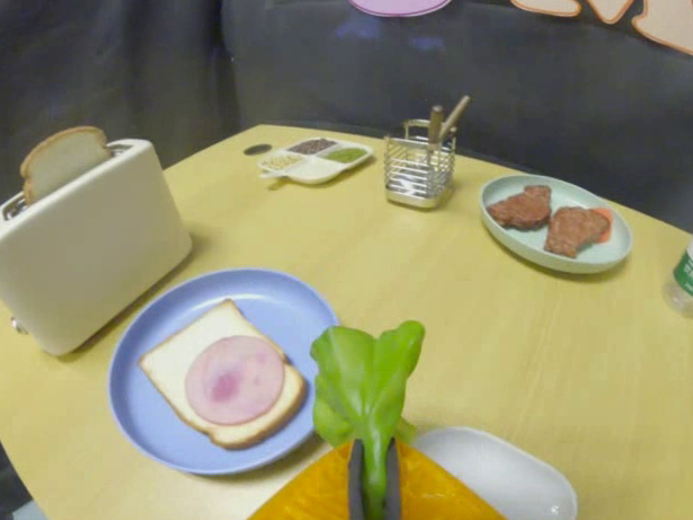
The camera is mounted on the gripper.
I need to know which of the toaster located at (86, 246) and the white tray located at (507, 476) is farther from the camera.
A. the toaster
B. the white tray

A

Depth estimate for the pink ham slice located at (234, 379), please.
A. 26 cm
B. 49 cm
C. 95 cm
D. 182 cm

A

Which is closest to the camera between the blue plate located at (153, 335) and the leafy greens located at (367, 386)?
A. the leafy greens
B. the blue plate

A

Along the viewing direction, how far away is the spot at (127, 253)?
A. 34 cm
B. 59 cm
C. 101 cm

A

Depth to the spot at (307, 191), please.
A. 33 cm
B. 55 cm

B

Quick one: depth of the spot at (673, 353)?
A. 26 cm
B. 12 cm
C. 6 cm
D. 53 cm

A

